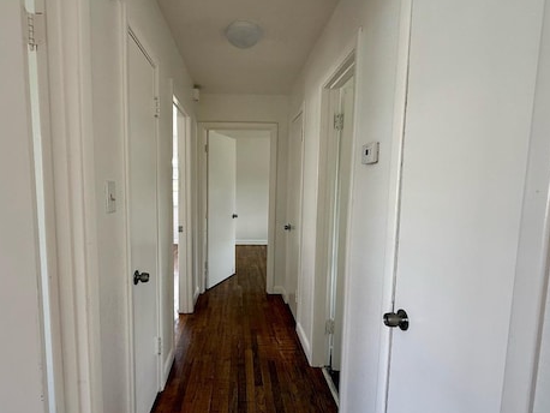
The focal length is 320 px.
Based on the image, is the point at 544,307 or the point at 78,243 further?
the point at 78,243

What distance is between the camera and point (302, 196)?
9.36ft

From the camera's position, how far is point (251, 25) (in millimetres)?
2109

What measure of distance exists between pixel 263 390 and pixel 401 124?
1.81 meters

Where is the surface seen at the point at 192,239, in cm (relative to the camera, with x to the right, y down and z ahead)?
(-87, 35, 321)

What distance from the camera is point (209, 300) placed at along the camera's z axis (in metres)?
3.55

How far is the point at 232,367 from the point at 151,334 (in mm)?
754

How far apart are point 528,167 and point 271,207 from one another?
126 inches

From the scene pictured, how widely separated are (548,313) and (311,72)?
234 centimetres

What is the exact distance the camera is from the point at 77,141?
3.14 feet

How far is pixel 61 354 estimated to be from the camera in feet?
3.20

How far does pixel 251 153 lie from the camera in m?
6.94

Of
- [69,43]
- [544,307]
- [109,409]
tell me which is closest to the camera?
[544,307]

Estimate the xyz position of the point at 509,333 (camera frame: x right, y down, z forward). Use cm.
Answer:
(47, 26, 67)

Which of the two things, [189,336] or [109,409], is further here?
[189,336]

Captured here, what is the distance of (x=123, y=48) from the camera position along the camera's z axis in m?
1.27

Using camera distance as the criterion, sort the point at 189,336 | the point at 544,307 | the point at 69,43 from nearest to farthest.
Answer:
the point at 544,307, the point at 69,43, the point at 189,336

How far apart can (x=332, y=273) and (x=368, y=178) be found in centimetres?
110

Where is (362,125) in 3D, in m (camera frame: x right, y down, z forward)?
(0.39, -0.37, 1.53)

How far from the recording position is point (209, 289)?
389 cm

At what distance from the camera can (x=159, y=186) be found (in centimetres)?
195

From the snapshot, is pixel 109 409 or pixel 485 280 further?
pixel 109 409

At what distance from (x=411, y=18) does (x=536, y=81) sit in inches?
24.2
